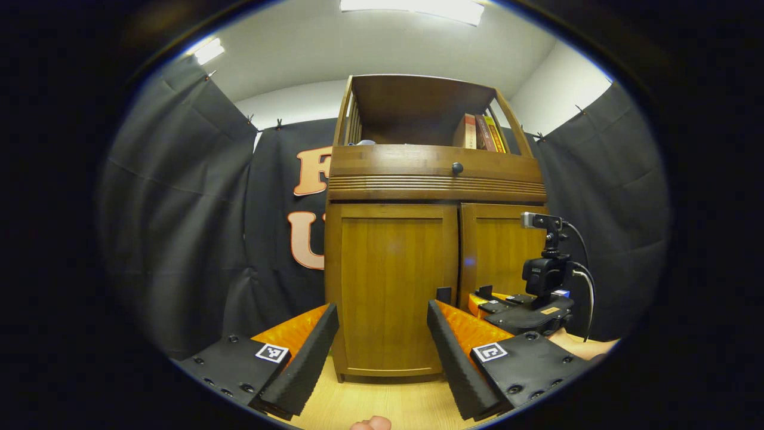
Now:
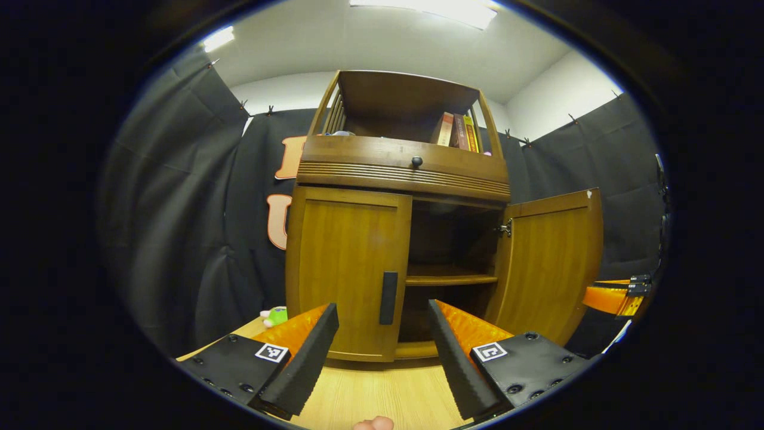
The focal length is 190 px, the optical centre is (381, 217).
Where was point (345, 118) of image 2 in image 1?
[362, 127]
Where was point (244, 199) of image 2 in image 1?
[263, 218]
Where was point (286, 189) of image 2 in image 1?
[309, 205]
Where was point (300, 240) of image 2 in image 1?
[340, 262]
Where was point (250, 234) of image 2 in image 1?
[272, 254]
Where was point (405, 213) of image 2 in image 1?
[451, 224]
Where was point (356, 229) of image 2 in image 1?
[402, 245]
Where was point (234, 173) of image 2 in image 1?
[250, 191]
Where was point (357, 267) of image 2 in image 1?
[405, 286]
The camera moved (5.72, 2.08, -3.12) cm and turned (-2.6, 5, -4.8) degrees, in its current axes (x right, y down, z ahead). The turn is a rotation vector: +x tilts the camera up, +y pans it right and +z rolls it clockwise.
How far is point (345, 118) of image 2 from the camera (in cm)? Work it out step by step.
In image 1: (362, 127)
Lens distortion: too large to triangulate
Estimated depth ≈ 81.9 cm
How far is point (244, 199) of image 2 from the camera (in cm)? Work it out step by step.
In image 1: (263, 218)
Lens distortion: too large to triangulate
Estimated depth ≈ 84.1 cm
